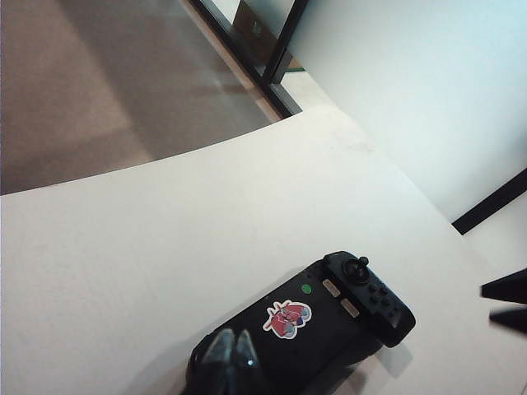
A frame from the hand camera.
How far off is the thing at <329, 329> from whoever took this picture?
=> 34.4 centimeters
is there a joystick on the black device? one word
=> Yes
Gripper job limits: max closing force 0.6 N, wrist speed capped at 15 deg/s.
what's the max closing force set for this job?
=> 0.6 N
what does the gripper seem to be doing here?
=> Reaching for the black controller-like device
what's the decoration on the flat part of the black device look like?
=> It's a red and grey winged, insect-like sticker with a white outline.
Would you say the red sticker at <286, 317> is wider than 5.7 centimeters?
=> no
